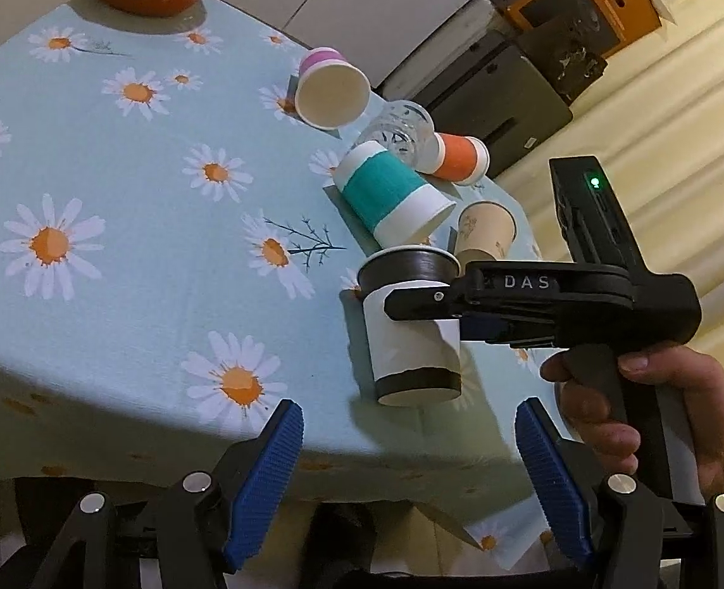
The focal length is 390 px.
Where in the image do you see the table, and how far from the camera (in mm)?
[94,188], 191 mm

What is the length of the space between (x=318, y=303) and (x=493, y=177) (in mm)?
1329

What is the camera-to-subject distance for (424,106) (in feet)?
4.359

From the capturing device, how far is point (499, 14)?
1.129m

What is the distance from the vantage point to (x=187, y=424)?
0.170 m

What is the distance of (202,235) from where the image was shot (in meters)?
0.230

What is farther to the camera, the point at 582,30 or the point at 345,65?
the point at 582,30

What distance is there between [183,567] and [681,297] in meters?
0.213

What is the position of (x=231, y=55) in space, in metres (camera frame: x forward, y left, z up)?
(0.349, 0.148, 0.256)

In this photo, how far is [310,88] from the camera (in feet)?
1.122

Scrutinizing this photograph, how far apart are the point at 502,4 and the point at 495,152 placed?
610 millimetres

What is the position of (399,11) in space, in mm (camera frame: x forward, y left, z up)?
(1297, -111, 1164)

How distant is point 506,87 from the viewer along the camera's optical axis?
109.4 centimetres

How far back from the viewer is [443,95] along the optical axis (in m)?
1.256

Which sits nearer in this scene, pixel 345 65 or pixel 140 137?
pixel 140 137

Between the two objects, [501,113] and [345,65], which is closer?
[345,65]

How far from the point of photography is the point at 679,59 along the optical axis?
83.6cm

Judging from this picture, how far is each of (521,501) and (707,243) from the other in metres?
0.845
